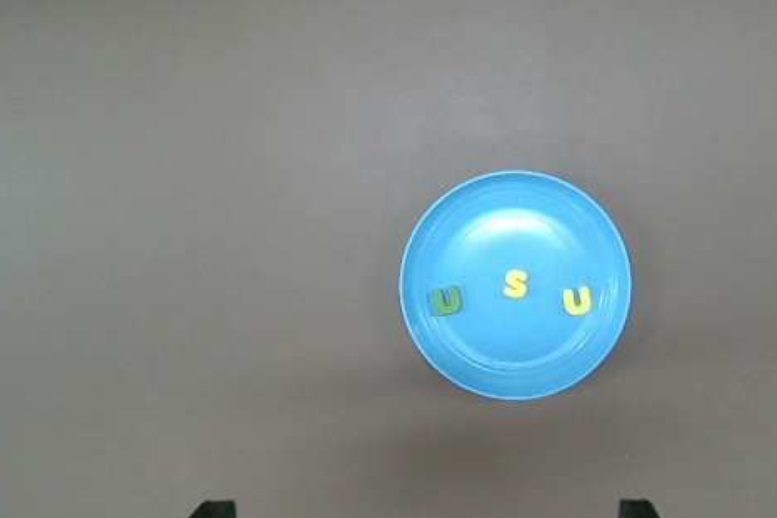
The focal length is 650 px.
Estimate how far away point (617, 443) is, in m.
0.584
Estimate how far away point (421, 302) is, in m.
0.568
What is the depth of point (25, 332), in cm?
59.1
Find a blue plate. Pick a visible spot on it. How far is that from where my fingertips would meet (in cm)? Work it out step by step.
Where the fingertips would meet: pixel (429, 514), depth ≈ 16.4 cm
Blue plate: pixel (516, 280), depth ≈ 56.9 cm
Ahead = object depth − fingertip depth = 56.9 − 16.4 = 40.5 cm
Right of the fingertips ≈ 5.0 cm
Down from the fingertips ≈ -5.3 cm
Straight-line distance = √(ahead² + right² + down²) = √(40.5² + 5.0² + (-5.3)²) = 41.2 cm
